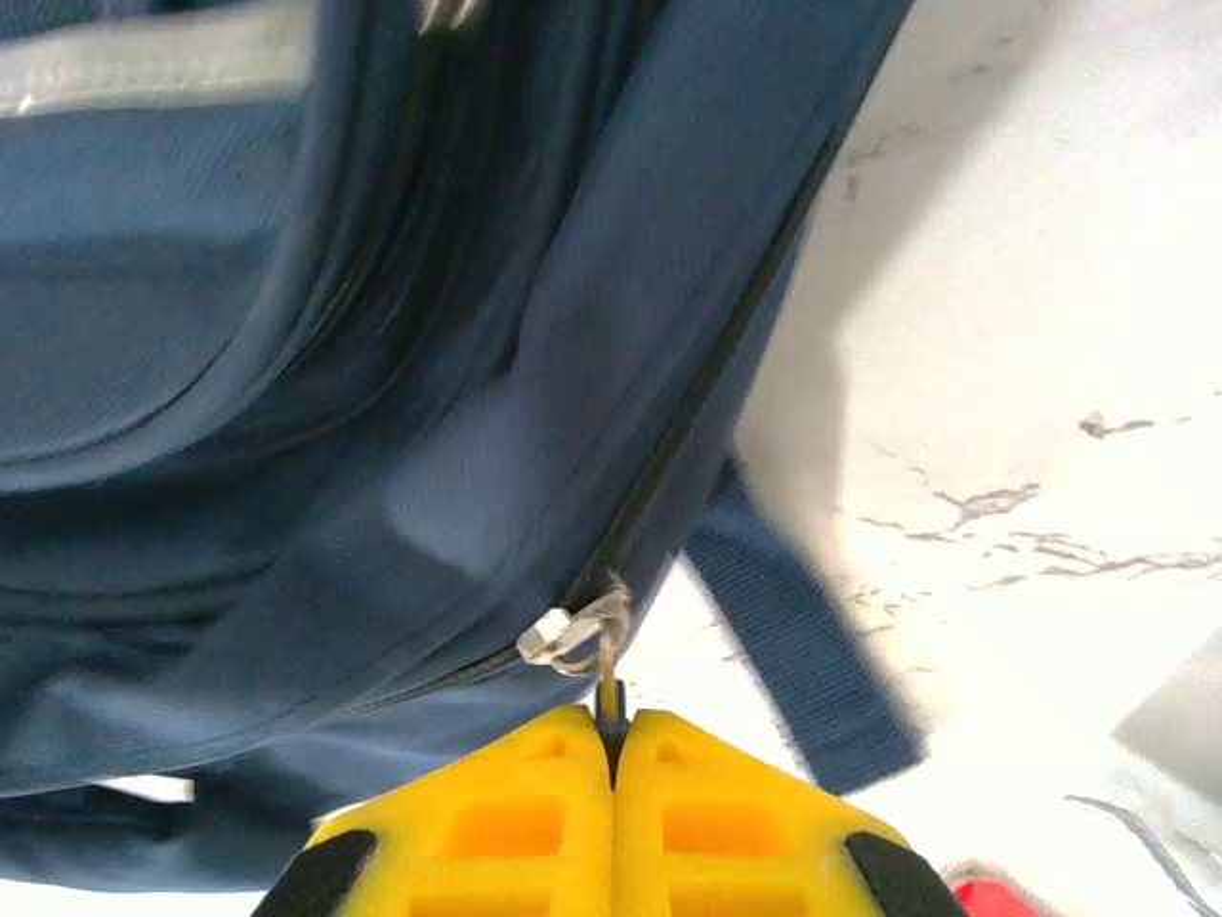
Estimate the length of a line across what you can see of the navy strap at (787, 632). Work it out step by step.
Real size ≈ 2.2 cm
Edge pixels: (747, 658), (834, 603)
Size in the image = √((834 − 747)² + (658 − 603)²) = 103 px
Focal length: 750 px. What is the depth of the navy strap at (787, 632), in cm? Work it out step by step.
Depth = focal length × real size / size in the image = 750 × 2.2 / 103 = 16.0 cm
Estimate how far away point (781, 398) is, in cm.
15.8
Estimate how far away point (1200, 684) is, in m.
0.134
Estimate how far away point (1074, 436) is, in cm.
13.8
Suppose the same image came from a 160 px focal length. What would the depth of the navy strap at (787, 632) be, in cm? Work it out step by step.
Depth = focal length × real size / size in the image = 160 × 2.2 / 103 = 3.4 cm
